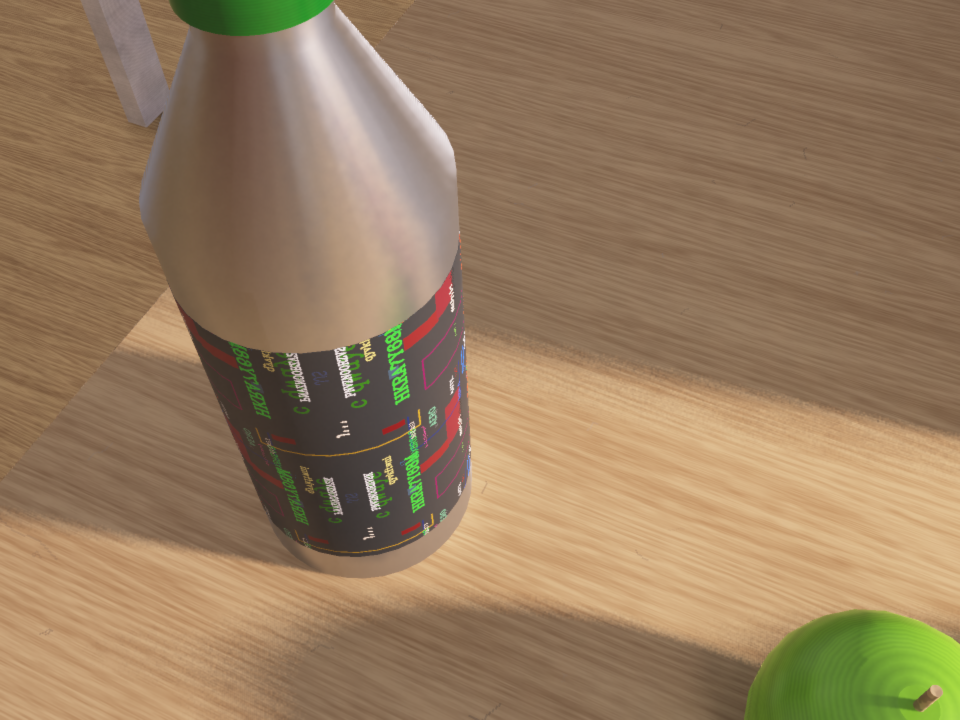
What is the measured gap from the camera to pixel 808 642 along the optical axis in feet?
0.728

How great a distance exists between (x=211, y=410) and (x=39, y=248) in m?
1.167

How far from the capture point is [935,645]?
0.704ft

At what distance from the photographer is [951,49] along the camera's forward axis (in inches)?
17.07

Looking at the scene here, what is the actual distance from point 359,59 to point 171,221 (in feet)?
0.156

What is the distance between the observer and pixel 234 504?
29.9 cm

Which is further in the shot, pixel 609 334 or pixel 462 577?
pixel 609 334

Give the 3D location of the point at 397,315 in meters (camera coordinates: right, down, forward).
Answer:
(-0.017, -0.009, 0.196)

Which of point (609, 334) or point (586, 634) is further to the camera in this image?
point (609, 334)

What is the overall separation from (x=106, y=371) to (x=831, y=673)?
0.823 ft

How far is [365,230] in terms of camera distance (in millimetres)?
179

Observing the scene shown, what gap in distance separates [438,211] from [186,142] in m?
0.050

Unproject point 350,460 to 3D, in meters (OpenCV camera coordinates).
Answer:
(-0.031, 0.024, 0.229)

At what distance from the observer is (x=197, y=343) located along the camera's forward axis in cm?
21.0

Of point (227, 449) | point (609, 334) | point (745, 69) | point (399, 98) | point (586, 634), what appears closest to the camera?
point (399, 98)

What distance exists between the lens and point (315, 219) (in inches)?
6.86

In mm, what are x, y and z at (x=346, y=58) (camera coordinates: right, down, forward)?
(-24, -54, 170)

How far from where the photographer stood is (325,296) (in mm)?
181

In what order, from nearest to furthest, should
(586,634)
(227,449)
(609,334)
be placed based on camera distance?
1. (586,634)
2. (227,449)
3. (609,334)

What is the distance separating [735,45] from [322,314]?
0.325 m

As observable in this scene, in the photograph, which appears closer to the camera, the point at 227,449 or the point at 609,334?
the point at 227,449

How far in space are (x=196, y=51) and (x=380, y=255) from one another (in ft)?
0.159

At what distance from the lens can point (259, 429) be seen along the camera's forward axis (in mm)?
223
